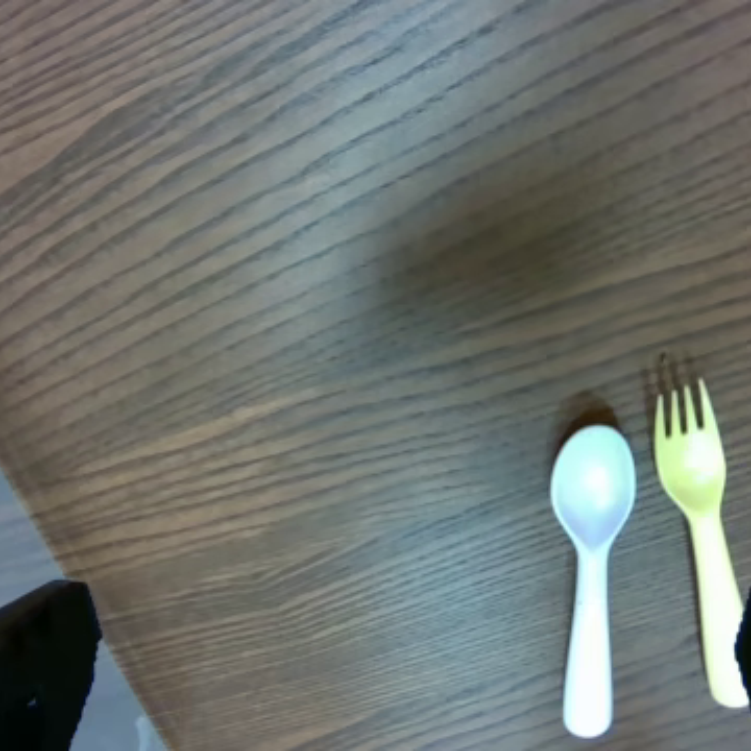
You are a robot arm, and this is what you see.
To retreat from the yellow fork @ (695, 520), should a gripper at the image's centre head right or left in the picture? Left
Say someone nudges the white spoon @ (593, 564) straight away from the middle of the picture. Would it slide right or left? Right
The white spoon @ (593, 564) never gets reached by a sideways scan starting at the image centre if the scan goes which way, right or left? Left
